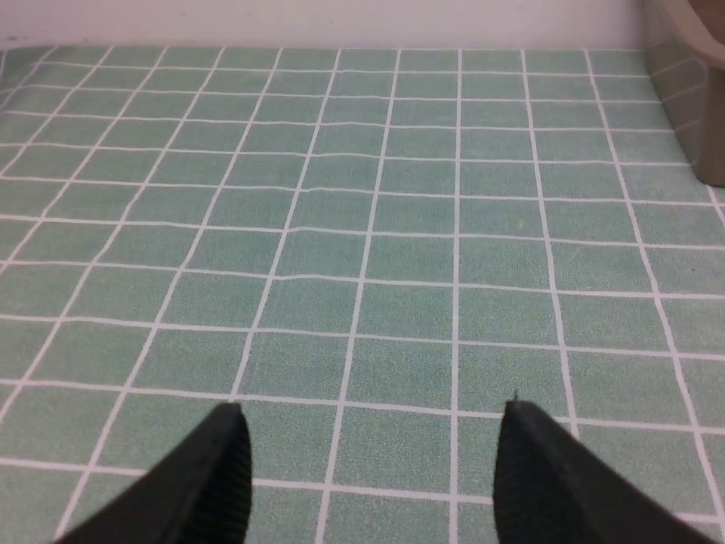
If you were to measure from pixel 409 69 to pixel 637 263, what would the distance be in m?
0.247

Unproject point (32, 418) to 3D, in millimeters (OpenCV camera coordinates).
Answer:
(-137, 61, 284)

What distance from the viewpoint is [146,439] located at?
0.903 feet

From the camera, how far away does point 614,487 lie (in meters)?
0.087

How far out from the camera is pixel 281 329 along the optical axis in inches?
12.55

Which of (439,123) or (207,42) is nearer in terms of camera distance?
(439,123)

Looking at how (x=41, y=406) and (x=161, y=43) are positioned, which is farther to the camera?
(x=161, y=43)

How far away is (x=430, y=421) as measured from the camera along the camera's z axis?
0.914ft

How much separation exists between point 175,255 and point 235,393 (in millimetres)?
102

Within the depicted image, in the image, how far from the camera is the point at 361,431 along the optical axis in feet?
0.904

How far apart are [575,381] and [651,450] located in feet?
0.132

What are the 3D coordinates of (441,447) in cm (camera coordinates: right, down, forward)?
(3.1, 7.0, 26.9)

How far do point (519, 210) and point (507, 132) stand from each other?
0.085 meters

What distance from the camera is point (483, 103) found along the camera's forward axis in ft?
1.557

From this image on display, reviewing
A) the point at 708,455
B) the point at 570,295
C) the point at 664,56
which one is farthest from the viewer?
the point at 664,56

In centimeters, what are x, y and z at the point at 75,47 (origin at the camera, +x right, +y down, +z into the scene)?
(-23.3, -18.3, 55.8)

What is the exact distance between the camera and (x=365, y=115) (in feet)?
1.531

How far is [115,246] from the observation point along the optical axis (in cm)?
36.7

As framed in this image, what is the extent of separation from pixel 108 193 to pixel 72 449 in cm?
18.0

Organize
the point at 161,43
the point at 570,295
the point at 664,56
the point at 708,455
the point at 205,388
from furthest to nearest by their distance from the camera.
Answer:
the point at 161,43
the point at 664,56
the point at 570,295
the point at 205,388
the point at 708,455

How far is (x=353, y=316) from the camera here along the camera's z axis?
1.061ft

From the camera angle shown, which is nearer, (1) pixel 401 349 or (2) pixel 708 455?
(2) pixel 708 455

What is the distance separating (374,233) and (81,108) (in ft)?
0.819
